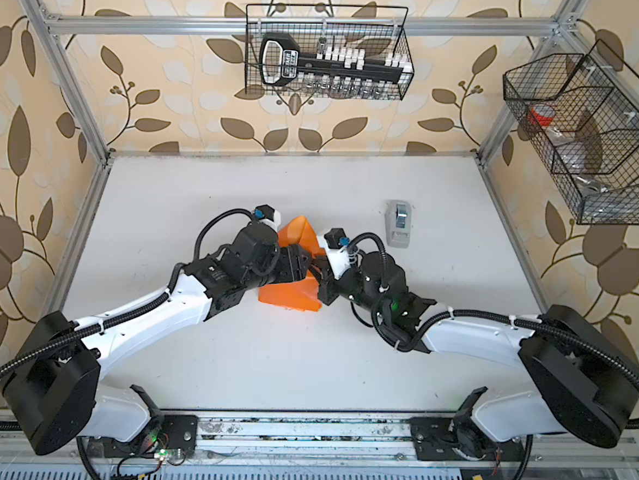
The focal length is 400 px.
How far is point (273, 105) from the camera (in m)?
1.126
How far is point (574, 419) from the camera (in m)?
0.449
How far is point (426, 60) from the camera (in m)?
1.022
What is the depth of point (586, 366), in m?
0.468
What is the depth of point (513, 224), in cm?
112.4
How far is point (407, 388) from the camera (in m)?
0.862
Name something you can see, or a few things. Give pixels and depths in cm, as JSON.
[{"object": "aluminium frame post", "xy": [102, 149], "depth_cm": 124.1}, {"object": "red capped clear bottle", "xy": [544, 118], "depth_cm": 89.8}, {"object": "grey tape dispenser", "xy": [398, 213], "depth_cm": 101.9}]
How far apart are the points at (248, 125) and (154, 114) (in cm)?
27.1
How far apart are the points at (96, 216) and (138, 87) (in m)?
0.370
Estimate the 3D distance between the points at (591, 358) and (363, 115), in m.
0.811
